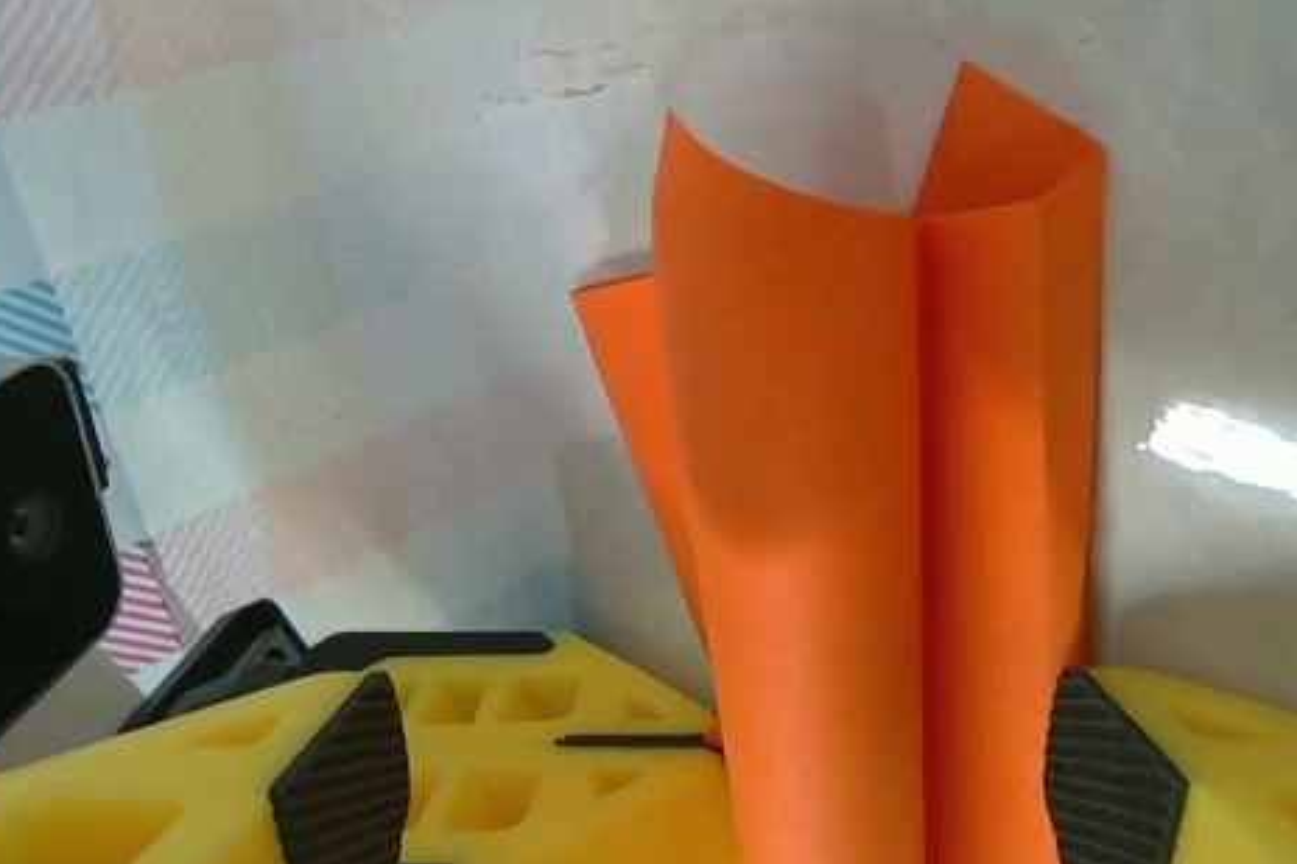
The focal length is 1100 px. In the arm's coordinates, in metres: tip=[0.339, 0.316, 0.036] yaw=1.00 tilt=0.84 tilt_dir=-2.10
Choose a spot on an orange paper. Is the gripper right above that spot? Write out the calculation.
Orange paper: pixel (853, 390)
Where the gripper would land: (764, 697)
Gap right in the image ≈ 0.004 m
Gap up in the image ≈ 0.031 m
Image right, in the arm's axes = (cos(yaw), sin(yaw)) = (cos(1.00), sin(1.00)) = (0.540, 0.841)
Image up, in the arm's axes = (-sin(yaw), cos(yaw)) = (-0.841, 0.540)
Move = gap right × image right + gap up × image up = 0.004 × (0.540, 0.841) + 0.031 × (-0.841, 0.540) = (-0.024, 0.020) m
Target = tip + move = (0.339, 0.316) + (-0.024, 0.020) = (0.315, 0.336) m
Length of the move = √((-0.024)² + 0.020²) = 0.031 m
Lined up (within 0.02 m)? 0.031 ≥ 0.02, so no
